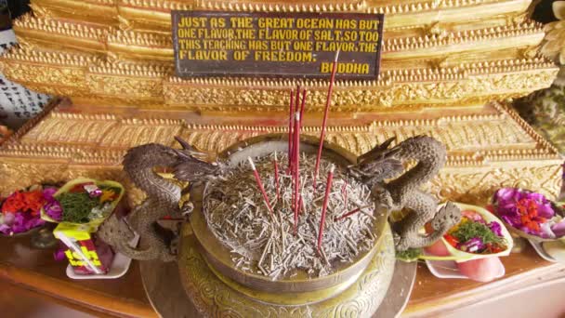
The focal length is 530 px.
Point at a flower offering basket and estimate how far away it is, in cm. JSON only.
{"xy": [472, 256], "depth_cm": 97.5}
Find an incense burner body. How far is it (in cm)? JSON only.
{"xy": [301, 278], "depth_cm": 72.7}
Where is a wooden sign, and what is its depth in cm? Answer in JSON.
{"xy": [278, 43], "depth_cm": 102.1}
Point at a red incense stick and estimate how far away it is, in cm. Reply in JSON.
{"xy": [325, 116], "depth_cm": 74.1}
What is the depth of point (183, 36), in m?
1.010
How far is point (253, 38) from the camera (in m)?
1.016
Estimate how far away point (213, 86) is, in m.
1.066
